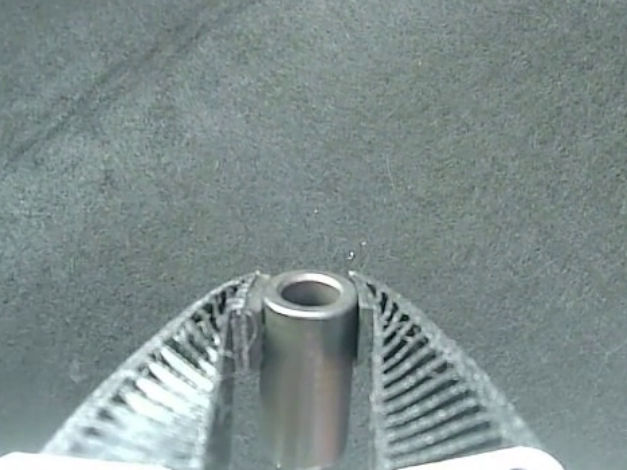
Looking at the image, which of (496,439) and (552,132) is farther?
(552,132)

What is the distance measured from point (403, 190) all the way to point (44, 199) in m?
0.136

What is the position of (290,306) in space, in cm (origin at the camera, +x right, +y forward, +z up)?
(-0.4, 11.9, -1.4)

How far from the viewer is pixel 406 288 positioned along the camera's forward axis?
0.214m

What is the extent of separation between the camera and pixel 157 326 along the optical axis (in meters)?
0.224

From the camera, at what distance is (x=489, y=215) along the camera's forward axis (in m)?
0.214

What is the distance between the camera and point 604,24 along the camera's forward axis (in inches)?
8.59

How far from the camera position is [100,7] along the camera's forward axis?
0.795ft

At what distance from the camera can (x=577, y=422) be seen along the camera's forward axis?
202 millimetres

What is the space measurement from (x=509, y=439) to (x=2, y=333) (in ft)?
0.665

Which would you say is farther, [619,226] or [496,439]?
[619,226]

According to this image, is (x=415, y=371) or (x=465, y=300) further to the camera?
(x=465, y=300)

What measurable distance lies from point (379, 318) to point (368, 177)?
10.9cm

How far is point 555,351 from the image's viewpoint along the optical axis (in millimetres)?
206

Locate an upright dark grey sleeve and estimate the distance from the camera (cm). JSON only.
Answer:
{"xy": [310, 382], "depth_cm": 12.4}

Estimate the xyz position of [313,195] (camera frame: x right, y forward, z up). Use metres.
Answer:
(0.000, 0.222, 0.015)

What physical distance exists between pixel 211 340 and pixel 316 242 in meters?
0.114

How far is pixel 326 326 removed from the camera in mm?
119
